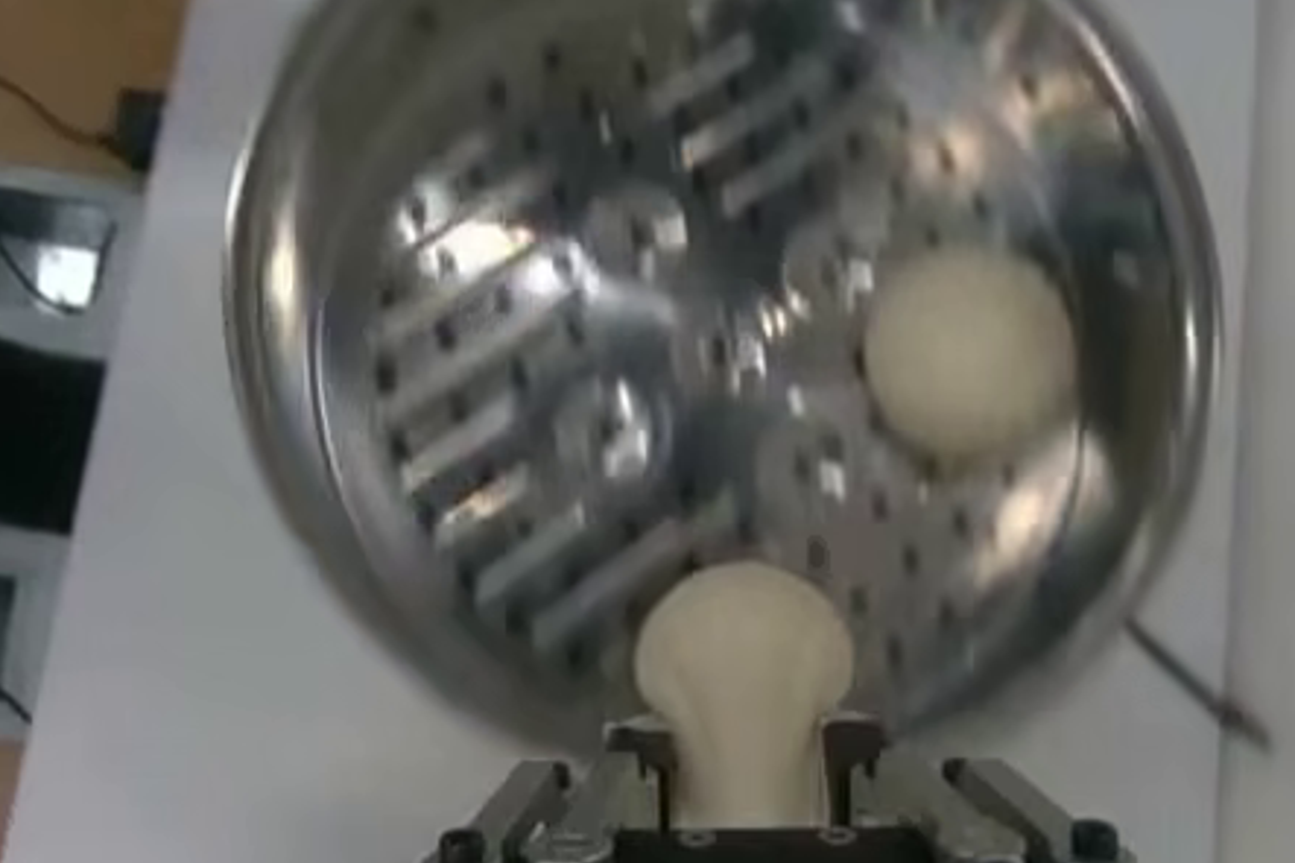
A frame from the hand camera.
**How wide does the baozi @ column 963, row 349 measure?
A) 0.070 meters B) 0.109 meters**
A

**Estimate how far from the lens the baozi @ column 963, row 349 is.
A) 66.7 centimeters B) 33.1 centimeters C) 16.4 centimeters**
B

